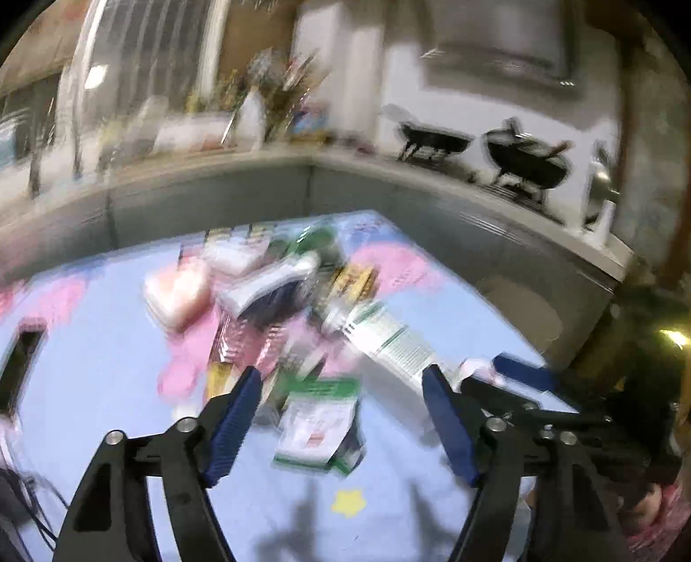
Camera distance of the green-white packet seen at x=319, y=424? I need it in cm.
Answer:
22.4 centimeters
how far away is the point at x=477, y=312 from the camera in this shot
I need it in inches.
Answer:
15.4 inches
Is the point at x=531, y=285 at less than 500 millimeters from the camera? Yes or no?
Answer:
No
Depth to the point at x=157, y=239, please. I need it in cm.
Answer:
65.8 centimeters
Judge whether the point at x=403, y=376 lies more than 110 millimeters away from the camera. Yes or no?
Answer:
Yes
